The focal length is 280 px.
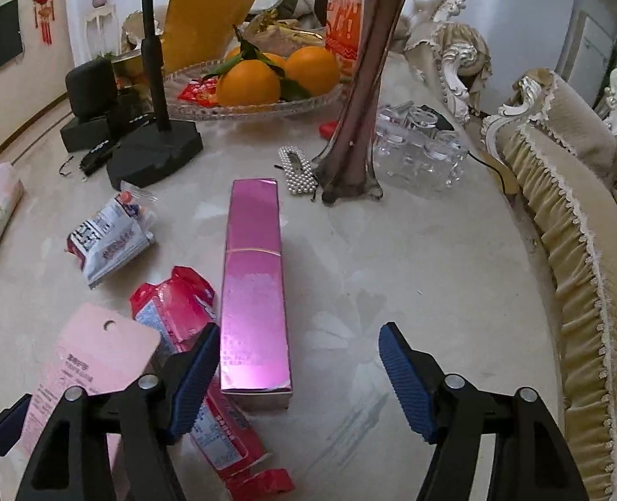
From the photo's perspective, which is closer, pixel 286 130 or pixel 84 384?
pixel 84 384

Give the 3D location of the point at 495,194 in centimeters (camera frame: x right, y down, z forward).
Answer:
(24.2, -7.3, 29.3)

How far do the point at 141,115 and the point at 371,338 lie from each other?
402 millimetres

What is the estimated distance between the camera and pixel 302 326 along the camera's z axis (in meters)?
0.168

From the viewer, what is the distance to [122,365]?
0.095 meters

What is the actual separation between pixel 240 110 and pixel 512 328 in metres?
0.335

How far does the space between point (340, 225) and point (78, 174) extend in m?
0.325

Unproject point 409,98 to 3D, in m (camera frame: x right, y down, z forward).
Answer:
(0.207, -0.309, 0.474)

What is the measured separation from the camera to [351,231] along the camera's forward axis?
0.223 m

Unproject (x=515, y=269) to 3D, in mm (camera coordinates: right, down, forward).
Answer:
(206, 18, 217)

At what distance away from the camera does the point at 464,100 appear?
81.7cm

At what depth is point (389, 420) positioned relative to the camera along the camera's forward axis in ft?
0.438

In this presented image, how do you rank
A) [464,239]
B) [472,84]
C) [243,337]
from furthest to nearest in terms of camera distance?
[472,84]
[464,239]
[243,337]

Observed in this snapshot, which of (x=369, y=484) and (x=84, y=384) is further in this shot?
(x=369, y=484)

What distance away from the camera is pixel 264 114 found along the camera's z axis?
0.913 ft

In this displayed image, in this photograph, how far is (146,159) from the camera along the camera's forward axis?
0.770ft

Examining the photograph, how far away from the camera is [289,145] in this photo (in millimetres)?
298

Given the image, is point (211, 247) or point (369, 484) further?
point (211, 247)

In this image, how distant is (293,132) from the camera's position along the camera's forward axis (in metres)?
0.318

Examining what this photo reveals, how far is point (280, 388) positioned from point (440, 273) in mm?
165

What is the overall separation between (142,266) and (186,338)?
8.7 centimetres

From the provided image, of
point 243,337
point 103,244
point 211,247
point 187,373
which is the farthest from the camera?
point 211,247

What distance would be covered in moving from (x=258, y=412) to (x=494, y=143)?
117.7cm
